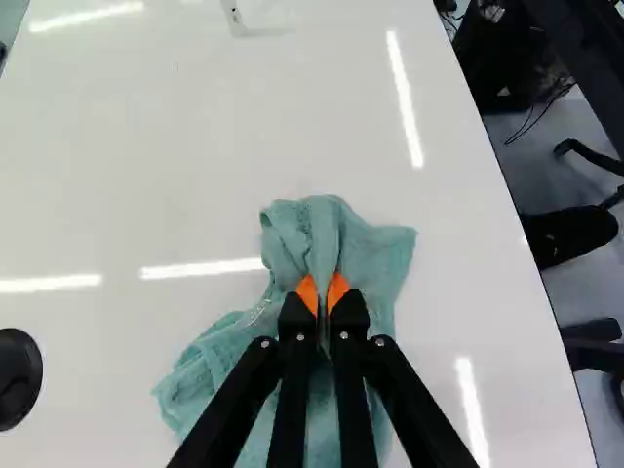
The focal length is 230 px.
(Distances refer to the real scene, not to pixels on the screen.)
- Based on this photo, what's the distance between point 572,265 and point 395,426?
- 1.418m
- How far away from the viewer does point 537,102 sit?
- 1.204m
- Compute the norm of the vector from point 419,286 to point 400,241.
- 0.044m
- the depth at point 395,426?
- 0.105m
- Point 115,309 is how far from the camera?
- 0.204m
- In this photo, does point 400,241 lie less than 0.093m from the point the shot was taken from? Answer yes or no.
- no
